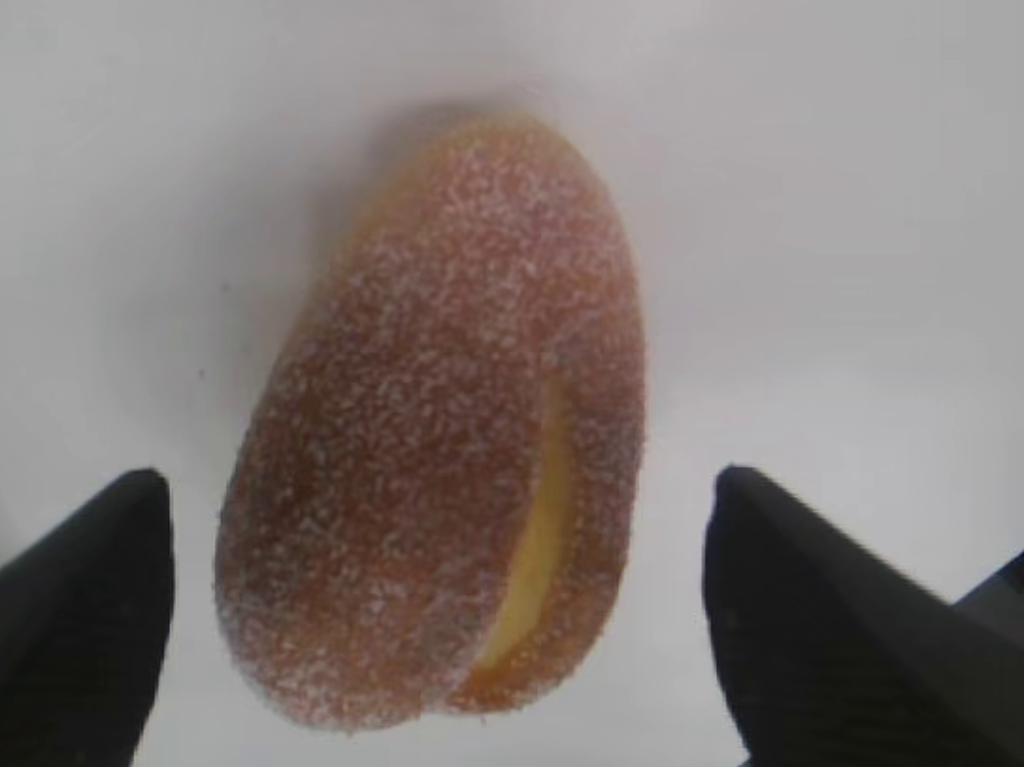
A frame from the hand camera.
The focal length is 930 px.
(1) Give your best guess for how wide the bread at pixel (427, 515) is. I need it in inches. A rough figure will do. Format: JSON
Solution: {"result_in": 2}
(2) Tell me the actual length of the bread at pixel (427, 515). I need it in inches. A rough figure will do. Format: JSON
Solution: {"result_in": 4}
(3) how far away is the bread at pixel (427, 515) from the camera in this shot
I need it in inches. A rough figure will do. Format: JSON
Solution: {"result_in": 5}
